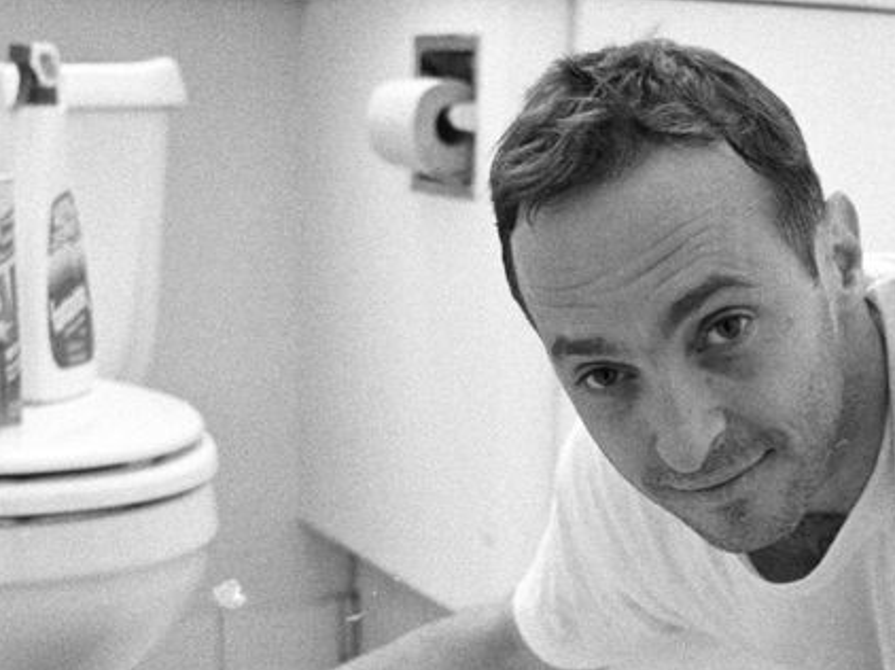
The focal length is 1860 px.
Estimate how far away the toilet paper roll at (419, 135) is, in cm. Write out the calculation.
Endpoints: (366, 131), (473, 131)
Physical span ~ 9.9 cm
Span in pixels = 473 - 366 = 107 px
Depth = focal length * physical span / span in pixels = 1860 * 9.9 / 107 = 172.1 cm
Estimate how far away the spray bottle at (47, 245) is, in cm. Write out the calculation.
Endpoints: (38, 41), (58, 402)
Physical span ~ 31.6 cm
Span in pixels = sqrt((58 - 38)**2 + (402 - 41)**2) = 362 px
Depth = focal length * physical span / span in pixels = 1860 * 31.6 / 362 = 162.4 cm
